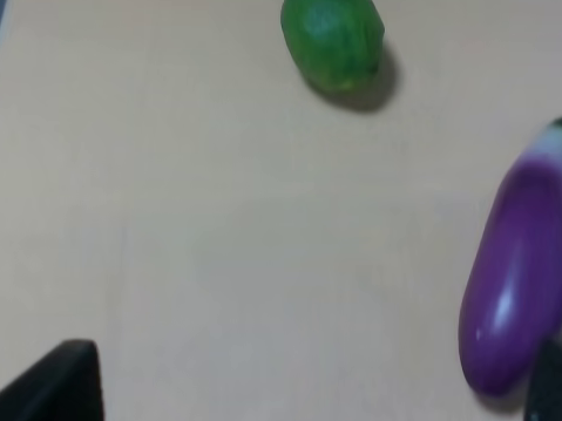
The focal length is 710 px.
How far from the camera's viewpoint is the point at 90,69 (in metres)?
0.481

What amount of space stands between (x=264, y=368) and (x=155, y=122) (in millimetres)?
178

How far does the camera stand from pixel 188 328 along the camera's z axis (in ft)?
1.250

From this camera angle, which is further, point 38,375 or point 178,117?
point 178,117

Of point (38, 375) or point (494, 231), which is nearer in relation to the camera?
point (38, 375)

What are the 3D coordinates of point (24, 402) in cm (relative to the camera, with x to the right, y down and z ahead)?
(-3.5, 2.6, 9.8)

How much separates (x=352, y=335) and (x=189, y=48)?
23.2 centimetres

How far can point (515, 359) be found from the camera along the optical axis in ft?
1.049

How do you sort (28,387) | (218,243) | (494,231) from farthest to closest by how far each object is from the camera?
(218,243)
(494,231)
(28,387)

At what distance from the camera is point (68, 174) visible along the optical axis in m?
0.437

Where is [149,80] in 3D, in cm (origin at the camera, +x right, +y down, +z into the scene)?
(-8.7, -8.6, 47.4)

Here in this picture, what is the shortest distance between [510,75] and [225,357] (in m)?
0.255

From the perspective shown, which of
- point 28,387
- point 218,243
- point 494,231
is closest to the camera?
point 28,387

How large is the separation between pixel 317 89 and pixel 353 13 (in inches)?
2.79

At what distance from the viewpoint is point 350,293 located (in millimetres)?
386

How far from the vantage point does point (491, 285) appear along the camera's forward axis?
332 millimetres

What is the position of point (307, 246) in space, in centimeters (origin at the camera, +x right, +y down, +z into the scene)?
(1.5, 2.1, 40.2)

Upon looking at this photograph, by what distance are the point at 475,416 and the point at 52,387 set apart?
287 mm

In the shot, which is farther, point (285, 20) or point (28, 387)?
point (285, 20)

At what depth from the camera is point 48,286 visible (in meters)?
0.398

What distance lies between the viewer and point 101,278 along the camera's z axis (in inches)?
15.71

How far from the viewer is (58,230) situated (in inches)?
16.42

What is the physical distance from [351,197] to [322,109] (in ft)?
0.225
